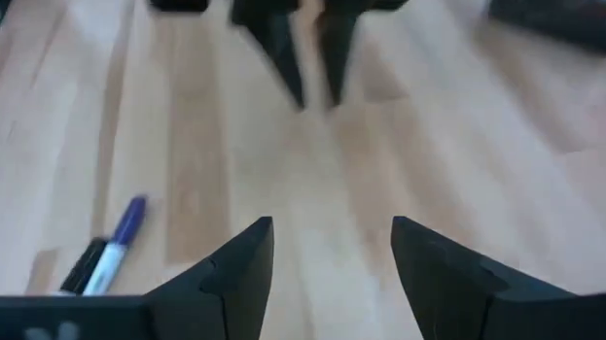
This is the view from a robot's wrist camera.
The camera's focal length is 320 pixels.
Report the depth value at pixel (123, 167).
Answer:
approx. 25.3 cm
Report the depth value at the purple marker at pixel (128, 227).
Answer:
approx. 21.6 cm
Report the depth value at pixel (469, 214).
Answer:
approx. 23.1 cm
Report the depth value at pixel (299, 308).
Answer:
approx. 19.8 cm
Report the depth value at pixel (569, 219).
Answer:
approx. 22.9 cm
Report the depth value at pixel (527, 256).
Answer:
approx. 21.4 cm
